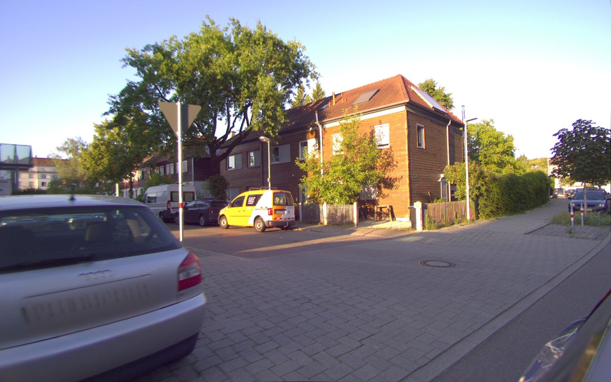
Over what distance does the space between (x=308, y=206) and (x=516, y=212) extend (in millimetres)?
12278

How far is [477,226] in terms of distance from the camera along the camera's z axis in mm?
12567

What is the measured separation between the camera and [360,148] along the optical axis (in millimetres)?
15626

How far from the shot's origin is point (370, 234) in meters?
11.9

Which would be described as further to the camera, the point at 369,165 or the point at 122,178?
the point at 122,178

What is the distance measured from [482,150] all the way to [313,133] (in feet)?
54.7

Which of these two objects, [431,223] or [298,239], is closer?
[298,239]

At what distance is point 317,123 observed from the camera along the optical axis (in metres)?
21.0

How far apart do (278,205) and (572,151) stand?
1445 centimetres

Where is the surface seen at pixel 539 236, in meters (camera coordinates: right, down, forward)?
(7.50, 1.49, 9.93)

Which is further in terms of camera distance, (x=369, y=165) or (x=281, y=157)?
(x=281, y=157)

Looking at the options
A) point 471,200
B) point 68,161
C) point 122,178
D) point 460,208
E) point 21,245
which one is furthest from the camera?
point 68,161

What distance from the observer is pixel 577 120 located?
15.8 meters

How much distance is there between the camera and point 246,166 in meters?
26.6

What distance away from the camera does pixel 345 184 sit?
51.7 feet

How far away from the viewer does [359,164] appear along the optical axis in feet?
50.3

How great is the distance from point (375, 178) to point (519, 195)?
36.6 ft

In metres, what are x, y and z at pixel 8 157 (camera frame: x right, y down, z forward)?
(-20.07, -1.99, 21.63)

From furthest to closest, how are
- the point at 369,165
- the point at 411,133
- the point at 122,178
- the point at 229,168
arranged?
the point at 122,178 → the point at 229,168 → the point at 369,165 → the point at 411,133

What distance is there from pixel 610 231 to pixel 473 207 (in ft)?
16.6

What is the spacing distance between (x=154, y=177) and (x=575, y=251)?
1252 inches

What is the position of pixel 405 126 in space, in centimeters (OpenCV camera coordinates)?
(547, -307, 1662)

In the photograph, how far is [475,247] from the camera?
8.44 meters
